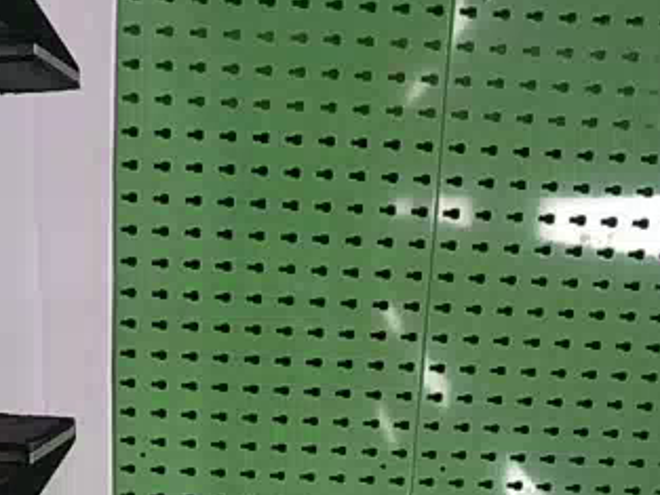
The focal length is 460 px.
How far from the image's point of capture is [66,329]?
53.6 centimetres

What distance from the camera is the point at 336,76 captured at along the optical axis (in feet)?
2.102

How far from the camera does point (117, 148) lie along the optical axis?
61.6cm

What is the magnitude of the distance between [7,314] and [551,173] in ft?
2.308

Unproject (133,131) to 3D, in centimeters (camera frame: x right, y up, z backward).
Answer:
(-27.6, 16.4, -62.1)

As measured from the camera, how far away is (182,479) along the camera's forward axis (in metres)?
0.666

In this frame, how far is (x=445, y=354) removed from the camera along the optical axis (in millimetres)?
676

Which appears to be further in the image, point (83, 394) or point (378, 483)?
point (378, 483)

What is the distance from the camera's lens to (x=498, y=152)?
25.85 inches

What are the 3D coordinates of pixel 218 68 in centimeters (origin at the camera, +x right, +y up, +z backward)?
(-15.4, 24.7, -61.6)

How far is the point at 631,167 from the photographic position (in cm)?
67.3

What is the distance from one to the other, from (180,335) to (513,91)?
0.583m

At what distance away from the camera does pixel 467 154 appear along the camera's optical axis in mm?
653

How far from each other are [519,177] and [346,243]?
0.851ft

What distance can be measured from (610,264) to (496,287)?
0.167 m

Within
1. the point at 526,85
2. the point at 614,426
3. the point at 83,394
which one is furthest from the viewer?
the point at 614,426

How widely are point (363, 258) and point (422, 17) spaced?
1.112 ft

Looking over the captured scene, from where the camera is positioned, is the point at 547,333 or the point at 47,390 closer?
the point at 47,390

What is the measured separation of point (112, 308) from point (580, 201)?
2.253ft

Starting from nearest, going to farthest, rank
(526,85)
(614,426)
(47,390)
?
(47,390), (526,85), (614,426)

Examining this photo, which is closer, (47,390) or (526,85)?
(47,390)

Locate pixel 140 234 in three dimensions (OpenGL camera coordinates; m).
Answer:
(-0.269, 0.018, -0.626)

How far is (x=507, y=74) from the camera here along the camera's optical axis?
0.649 meters
